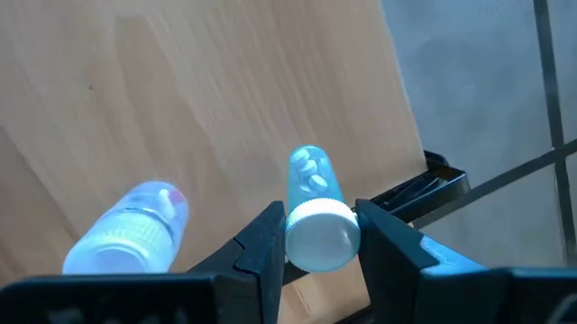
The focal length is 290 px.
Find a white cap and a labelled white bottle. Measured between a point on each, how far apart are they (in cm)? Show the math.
White cap: at (323, 230), depth ~ 9.0 cm
Labelled white bottle: at (129, 244), depth ~ 9.6 cm
Gap across the image ~ 6.4 cm
Depth gap = 9.6 - 9.0 = 0.6 cm
Distance = sqrt(gap across the image**2 + depth gap**2) = sqrt(6.4**2 + 0.6**2) = 6.4 cm
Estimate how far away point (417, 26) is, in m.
1.209
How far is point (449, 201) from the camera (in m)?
0.154
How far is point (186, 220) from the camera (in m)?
0.149
